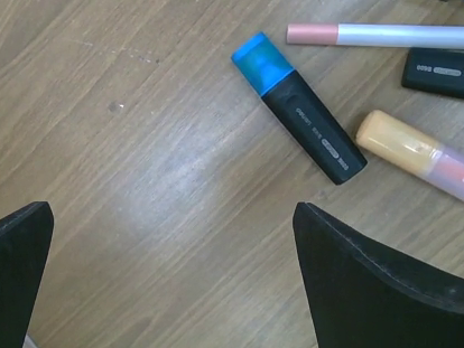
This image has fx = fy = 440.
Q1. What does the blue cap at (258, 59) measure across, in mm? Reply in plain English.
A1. About 31 mm, judging by the image.

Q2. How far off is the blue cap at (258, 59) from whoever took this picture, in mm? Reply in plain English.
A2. Maybe 269 mm.

